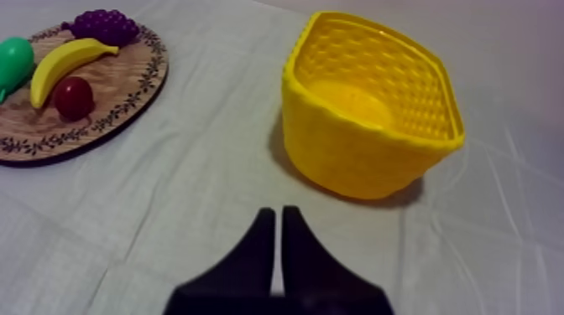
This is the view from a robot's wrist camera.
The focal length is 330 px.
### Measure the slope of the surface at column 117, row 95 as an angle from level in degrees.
10

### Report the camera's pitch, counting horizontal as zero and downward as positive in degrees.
48

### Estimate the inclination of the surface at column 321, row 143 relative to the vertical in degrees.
9

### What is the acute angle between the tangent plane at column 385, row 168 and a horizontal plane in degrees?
81

